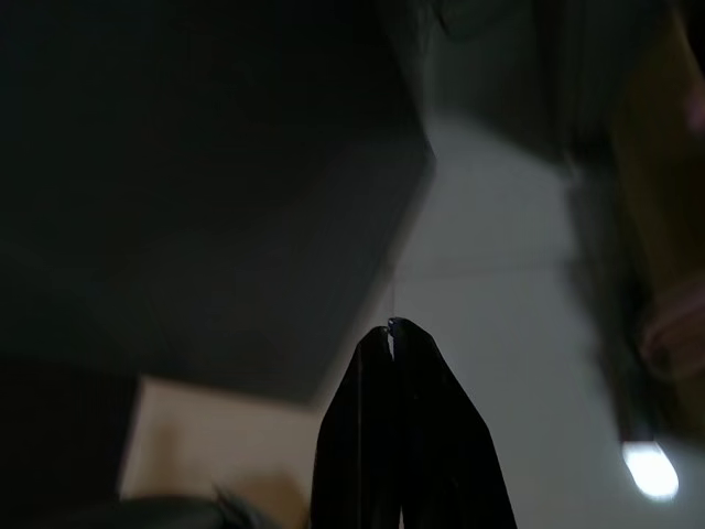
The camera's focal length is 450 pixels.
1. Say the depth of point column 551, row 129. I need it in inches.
The depth is 34.4 inches.
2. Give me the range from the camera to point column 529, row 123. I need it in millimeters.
That's 900 millimeters.
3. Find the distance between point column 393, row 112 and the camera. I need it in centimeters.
Roughly 81.6 centimeters.
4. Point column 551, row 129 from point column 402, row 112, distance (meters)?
The distance is about 0.303 meters.
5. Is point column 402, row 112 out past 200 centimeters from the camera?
no
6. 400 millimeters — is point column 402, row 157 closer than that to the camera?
no
